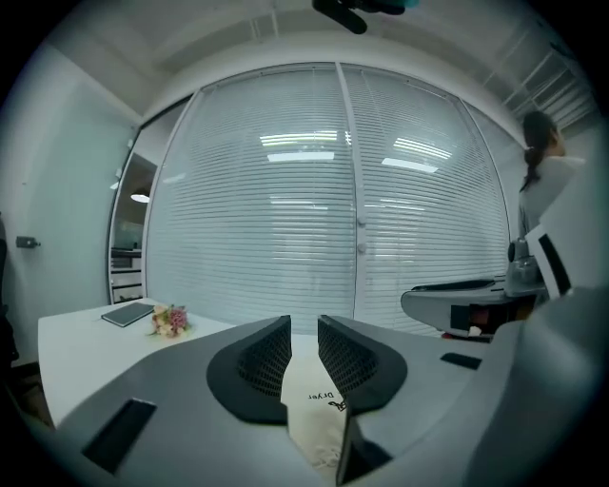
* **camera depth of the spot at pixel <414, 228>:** 0.486 m
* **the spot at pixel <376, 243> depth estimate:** 0.496 m
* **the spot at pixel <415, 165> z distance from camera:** 0.500 m
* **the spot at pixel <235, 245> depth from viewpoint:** 0.548 m
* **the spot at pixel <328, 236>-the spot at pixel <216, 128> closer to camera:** The spot at pixel <328, 236>
